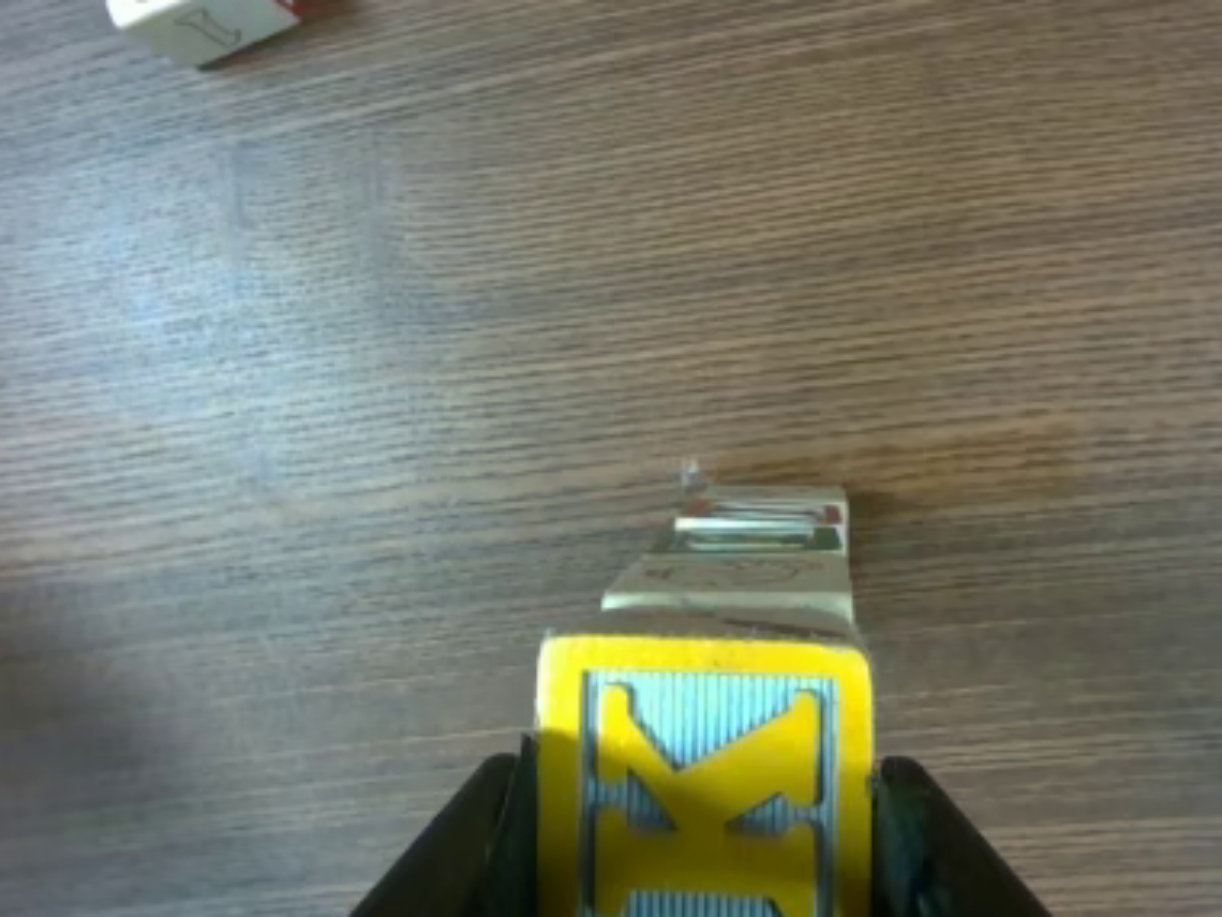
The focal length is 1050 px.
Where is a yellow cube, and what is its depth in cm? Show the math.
Position in the image: (705, 735)
Endpoints: (541, 808), (869, 817)
Apparent span = sqrt((869 - 541)**2 + (817 - 808)**2) = 328 px
Real span ~ 2.8 cm
Depth = focal length * real span / apparent span = 1050 * 2.8 / 328 = 9.0 cm
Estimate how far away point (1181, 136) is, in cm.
23.2
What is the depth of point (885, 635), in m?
0.24
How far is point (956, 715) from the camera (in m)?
0.24
